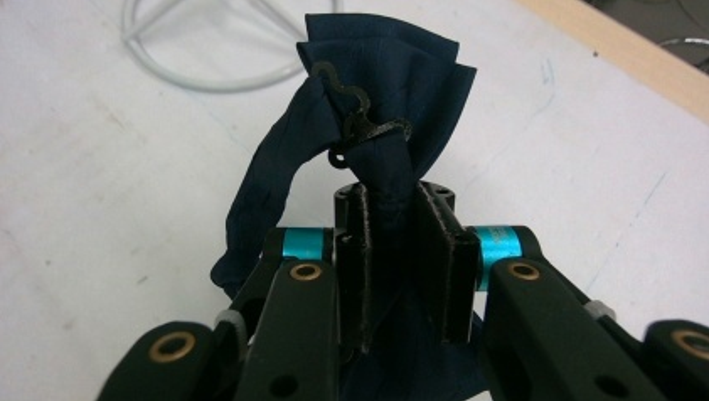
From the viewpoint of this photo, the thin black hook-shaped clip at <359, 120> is 8 cm away.
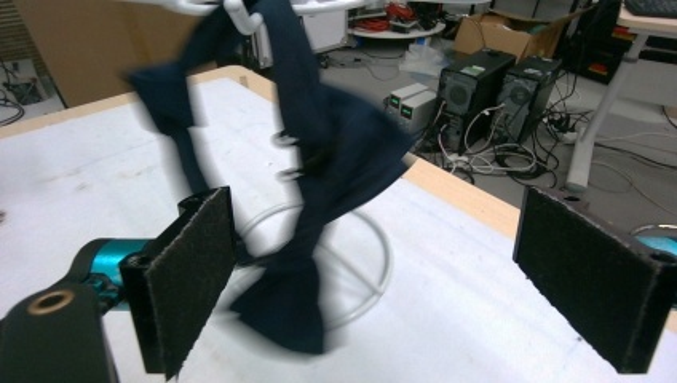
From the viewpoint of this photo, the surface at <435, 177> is 40 cm away.
